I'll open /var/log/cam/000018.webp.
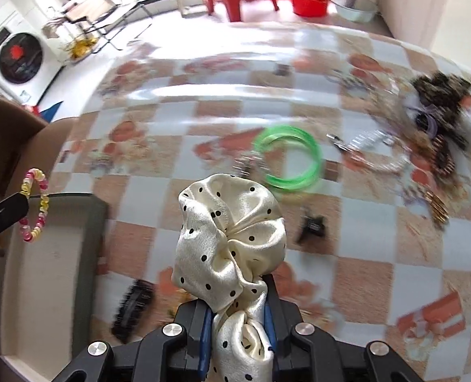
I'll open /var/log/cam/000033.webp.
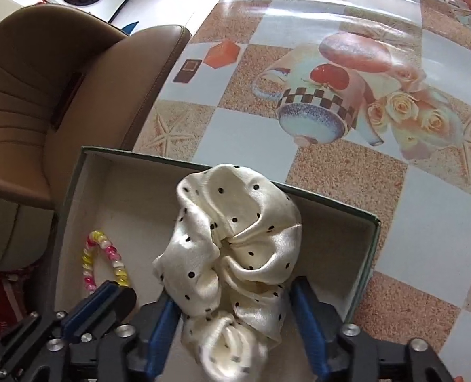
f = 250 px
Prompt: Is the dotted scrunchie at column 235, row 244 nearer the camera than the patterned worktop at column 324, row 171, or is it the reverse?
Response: The dotted scrunchie.

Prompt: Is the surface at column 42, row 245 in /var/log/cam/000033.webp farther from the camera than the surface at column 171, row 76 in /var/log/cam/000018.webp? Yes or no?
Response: Yes.

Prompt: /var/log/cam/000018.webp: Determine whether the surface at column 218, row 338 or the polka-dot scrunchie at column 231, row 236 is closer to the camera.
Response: The surface at column 218, row 338.

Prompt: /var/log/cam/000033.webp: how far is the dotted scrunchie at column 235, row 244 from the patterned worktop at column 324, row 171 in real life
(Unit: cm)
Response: Approximately 7.0 cm.

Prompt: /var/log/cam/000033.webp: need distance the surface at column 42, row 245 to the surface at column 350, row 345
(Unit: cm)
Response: Approximately 146.7 cm.

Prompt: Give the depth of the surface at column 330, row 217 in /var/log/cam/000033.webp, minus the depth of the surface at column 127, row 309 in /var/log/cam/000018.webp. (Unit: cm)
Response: -11.7 cm.

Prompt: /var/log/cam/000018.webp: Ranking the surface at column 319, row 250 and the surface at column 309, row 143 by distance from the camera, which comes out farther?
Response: The surface at column 309, row 143.

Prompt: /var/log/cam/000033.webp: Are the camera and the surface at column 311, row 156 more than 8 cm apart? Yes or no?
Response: Yes.

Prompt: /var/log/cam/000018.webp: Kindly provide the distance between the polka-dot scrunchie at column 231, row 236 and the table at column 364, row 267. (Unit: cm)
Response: Approximately 18.2 cm.

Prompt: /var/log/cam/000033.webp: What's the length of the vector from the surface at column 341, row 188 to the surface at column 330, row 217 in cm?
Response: Approximately 2.3 cm.

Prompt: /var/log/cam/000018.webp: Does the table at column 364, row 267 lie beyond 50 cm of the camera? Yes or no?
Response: No.

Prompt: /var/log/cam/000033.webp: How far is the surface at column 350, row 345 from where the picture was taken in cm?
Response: Approximately 6.3 cm.

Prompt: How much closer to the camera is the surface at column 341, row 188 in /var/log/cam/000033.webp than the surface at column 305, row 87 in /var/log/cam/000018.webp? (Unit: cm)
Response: 19.0 cm.

